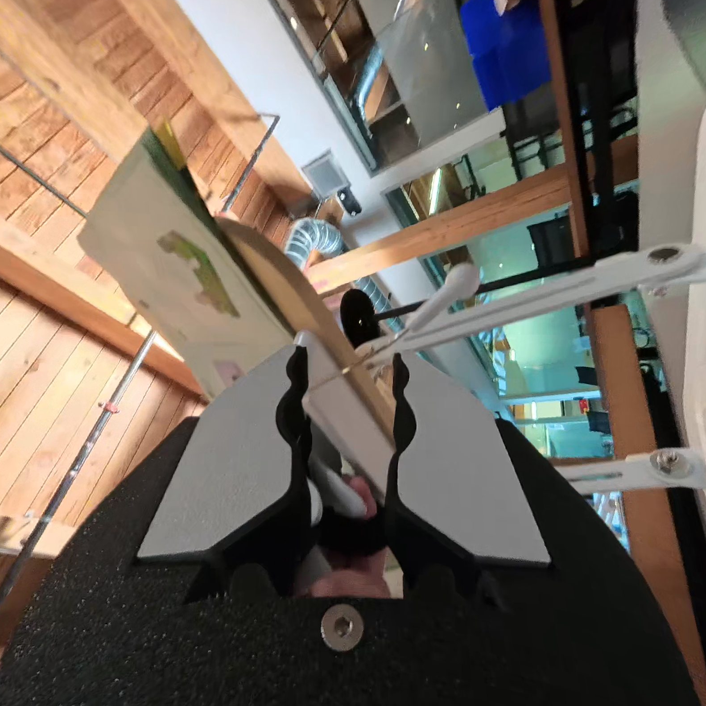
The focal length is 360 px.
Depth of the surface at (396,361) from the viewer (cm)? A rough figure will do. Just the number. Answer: 12
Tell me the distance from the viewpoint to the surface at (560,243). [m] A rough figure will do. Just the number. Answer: 2.85
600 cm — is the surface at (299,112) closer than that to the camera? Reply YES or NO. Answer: YES
